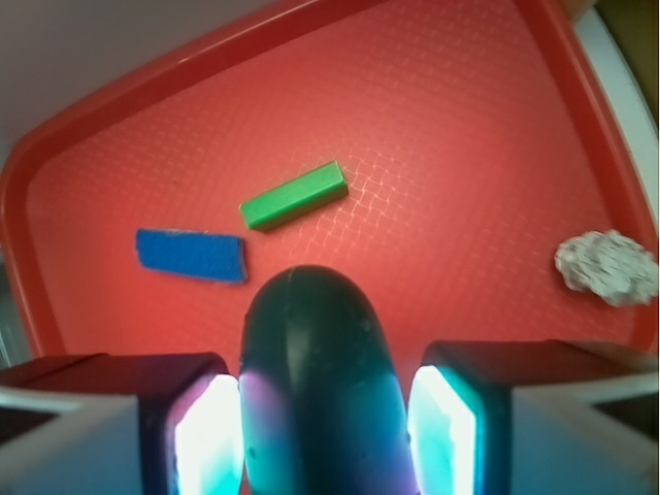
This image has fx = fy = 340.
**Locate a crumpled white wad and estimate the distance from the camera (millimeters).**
(605, 266), 169 mm

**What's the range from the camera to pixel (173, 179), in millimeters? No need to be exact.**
229 mm

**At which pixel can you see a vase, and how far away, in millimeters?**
not in frame

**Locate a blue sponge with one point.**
(192, 256)

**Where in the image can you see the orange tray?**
(495, 133)

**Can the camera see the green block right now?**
yes

